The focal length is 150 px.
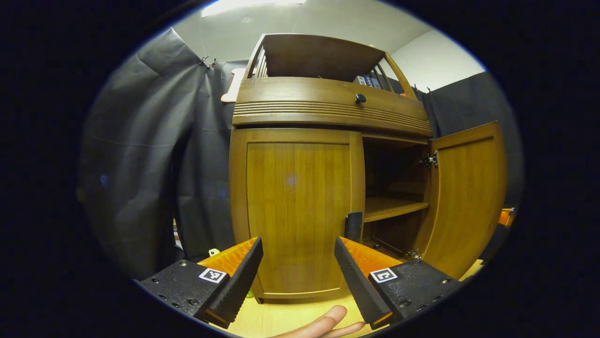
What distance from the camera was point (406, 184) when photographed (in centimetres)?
43.6

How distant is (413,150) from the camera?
0.39 metres

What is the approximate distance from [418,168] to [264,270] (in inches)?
21.59

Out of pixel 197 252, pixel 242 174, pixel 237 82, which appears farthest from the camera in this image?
pixel 237 82

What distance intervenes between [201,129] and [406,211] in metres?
0.89

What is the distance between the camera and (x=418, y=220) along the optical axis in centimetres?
35.8

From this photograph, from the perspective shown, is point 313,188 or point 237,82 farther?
point 237,82

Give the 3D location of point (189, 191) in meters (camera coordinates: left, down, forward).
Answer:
(0.486, 0.102, 0.532)

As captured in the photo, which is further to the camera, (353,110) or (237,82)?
(237,82)

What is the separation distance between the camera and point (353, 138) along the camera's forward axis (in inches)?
11.62

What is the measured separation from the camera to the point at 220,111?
629 mm

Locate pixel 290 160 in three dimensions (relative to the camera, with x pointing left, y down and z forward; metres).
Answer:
(0.016, -0.024, 0.280)

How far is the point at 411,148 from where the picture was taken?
0.40m

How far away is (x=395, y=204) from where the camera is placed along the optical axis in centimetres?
38.1

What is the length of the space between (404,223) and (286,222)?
468 mm

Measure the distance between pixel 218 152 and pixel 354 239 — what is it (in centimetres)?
66.3

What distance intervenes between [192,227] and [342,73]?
3.824 feet

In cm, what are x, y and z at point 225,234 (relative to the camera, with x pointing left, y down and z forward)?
(36.5, 35.3, 61.8)

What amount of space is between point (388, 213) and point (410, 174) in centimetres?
23.1

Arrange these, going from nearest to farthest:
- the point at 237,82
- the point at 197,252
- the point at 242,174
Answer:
the point at 242,174 → the point at 197,252 → the point at 237,82

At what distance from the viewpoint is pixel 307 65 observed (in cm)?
58.6

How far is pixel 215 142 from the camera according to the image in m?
0.62

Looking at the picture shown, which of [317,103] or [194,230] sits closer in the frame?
[317,103]
